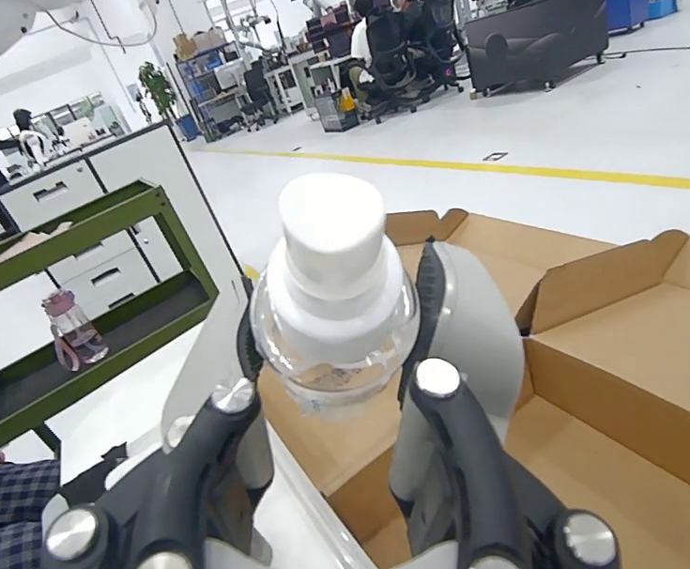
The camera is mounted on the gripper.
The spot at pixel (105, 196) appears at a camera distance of 1.36 m.
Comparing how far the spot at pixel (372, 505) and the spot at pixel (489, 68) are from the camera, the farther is the spot at pixel (489, 68).
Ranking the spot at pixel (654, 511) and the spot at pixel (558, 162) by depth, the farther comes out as the spot at pixel (558, 162).
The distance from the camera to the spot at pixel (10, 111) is 5.71 m.
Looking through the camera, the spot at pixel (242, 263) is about 2.64 m away.
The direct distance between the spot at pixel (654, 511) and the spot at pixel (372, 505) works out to 0.20 m.
